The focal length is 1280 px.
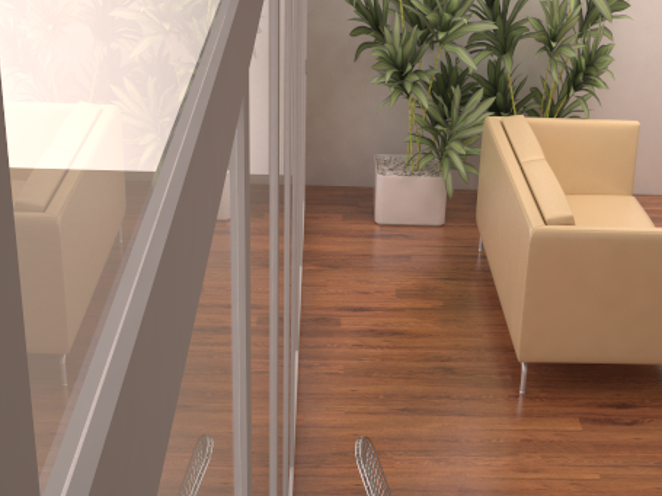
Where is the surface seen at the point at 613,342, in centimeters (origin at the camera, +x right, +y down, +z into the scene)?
(126, 42, 568)

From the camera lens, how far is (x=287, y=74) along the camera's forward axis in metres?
3.26

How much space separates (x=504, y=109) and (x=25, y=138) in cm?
762

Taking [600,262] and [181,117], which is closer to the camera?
[181,117]

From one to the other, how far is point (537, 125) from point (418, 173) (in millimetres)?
965

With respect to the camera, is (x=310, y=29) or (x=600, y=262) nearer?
(x=600, y=262)

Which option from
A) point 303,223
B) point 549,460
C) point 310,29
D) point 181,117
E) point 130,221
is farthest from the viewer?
point 310,29

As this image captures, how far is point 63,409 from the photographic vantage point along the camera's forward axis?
0.40 metres

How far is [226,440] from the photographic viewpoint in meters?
1.16

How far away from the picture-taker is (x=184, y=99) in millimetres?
763

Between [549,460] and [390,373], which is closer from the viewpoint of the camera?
[549,460]

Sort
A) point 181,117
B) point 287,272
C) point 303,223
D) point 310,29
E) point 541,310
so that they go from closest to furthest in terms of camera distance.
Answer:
point 181,117 → point 287,272 → point 541,310 → point 303,223 → point 310,29

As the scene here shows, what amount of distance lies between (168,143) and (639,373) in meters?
5.58

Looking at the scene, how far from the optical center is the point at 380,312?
6.59m

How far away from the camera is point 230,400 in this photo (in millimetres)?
1216

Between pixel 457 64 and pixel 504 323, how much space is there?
2.24 meters

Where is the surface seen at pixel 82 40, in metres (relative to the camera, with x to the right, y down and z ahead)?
(-0.08, -0.07, 0.44)

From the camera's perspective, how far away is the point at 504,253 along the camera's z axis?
622cm

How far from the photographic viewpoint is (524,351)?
569 cm

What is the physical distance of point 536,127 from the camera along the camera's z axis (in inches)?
279

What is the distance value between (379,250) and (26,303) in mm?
7038

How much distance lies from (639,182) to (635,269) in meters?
3.00

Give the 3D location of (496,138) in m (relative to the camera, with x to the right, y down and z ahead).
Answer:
(0.87, -0.56, 6.73)
